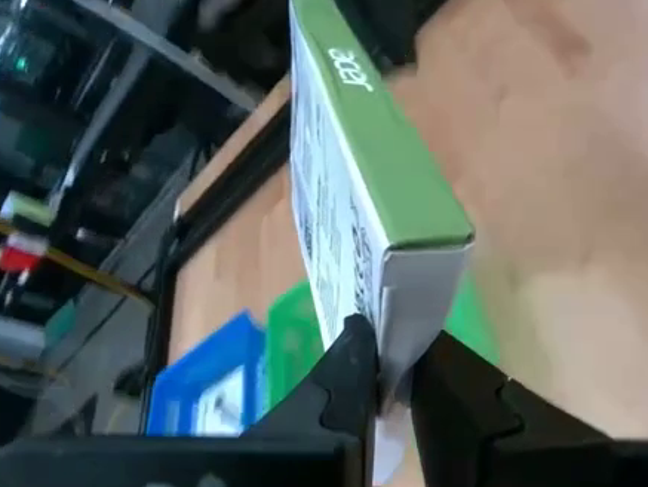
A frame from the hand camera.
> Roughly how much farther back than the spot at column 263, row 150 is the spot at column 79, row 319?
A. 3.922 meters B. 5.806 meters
A
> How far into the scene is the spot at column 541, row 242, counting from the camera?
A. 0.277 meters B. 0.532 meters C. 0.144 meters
A
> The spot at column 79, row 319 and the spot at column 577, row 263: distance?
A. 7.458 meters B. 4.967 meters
B
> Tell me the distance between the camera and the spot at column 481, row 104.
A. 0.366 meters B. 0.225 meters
A
